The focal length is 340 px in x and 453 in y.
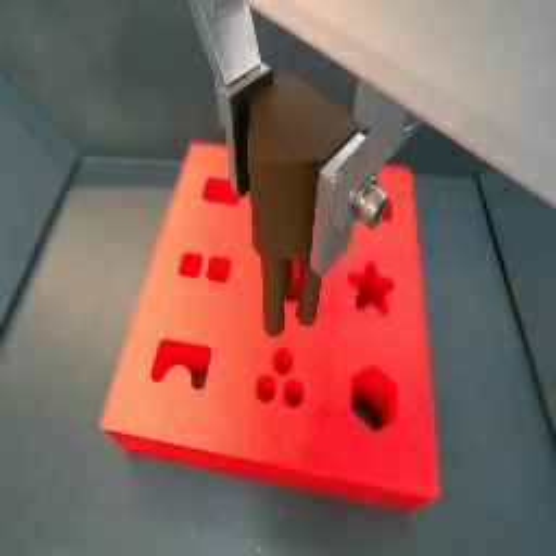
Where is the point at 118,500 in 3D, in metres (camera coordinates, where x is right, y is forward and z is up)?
(-0.118, 0.258, -0.128)

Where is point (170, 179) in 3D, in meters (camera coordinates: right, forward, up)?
(-0.121, 0.404, 0.089)

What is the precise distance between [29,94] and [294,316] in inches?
14.60

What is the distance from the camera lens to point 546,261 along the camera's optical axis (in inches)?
12.43

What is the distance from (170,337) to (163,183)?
0.624ft

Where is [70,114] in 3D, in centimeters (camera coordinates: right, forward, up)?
(-23.9, 39.8, 14.6)

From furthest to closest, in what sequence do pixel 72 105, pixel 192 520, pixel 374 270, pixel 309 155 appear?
1. pixel 72 105
2. pixel 374 270
3. pixel 192 520
4. pixel 309 155

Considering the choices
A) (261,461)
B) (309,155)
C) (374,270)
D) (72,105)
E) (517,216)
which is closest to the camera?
(309,155)

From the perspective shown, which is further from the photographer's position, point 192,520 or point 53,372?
point 53,372

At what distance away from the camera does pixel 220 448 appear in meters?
0.227

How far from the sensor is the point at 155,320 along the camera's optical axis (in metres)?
0.268

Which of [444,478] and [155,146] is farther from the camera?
[155,146]

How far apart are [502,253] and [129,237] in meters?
0.396

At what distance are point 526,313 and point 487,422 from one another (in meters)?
0.094

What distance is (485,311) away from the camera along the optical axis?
32.7 centimetres

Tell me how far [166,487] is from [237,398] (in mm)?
84

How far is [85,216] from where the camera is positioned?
380 millimetres

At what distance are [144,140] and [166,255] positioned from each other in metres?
0.169

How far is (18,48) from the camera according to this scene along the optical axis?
36.5 cm

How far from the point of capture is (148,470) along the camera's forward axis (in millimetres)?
267

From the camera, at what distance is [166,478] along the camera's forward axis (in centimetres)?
26.5

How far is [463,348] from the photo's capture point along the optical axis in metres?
0.310

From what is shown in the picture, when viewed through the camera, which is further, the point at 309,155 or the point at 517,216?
the point at 517,216
